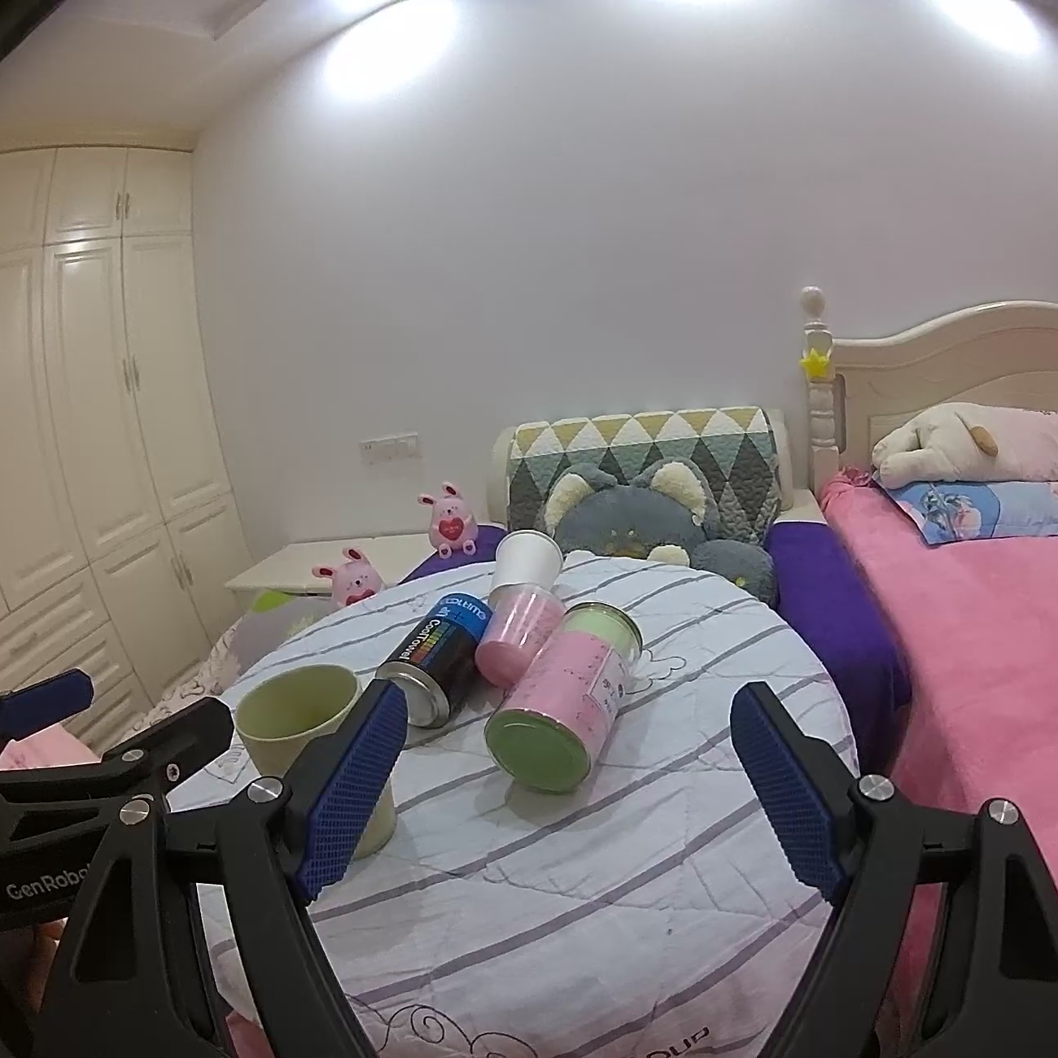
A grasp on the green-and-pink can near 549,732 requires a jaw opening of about 6 cm.
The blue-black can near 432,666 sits 34 cm from the camera.
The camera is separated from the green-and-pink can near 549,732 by 25 cm.
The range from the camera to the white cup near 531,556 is 49 cm.
